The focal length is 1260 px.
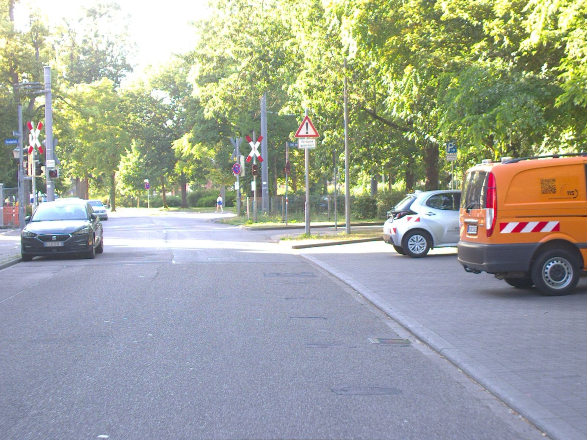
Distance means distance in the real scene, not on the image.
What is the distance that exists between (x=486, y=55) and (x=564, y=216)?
11562 millimetres

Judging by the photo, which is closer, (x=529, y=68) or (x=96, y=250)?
(x=529, y=68)

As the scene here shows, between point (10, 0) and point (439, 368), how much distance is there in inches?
2728

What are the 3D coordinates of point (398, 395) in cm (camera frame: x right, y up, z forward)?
(83, -137, 991)

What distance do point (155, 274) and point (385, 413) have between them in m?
15.6

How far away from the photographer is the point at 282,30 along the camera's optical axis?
44.0 m

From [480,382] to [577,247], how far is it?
754cm

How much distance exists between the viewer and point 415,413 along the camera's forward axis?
899 centimetres

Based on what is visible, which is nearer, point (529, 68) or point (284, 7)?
point (529, 68)

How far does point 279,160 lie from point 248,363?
60275mm

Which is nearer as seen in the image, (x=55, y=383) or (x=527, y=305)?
(x=55, y=383)

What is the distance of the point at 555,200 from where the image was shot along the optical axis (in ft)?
57.4

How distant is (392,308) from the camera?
56.0 feet

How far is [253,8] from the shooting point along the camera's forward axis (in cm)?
5374

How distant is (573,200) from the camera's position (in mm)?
17523

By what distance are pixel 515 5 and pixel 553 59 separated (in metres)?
2.93

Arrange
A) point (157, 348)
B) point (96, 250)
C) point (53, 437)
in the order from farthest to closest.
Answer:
1. point (96, 250)
2. point (157, 348)
3. point (53, 437)

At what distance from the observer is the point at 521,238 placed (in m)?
17.4

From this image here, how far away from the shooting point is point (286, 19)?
144 ft

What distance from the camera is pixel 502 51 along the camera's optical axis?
92.5ft

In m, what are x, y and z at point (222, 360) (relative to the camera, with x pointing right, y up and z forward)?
(-0.67, -1.33, 11.88)

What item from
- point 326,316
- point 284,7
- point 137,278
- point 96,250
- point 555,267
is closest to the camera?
point 326,316

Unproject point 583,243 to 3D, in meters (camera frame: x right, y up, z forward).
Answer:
(4.03, -0.32, 17.50)
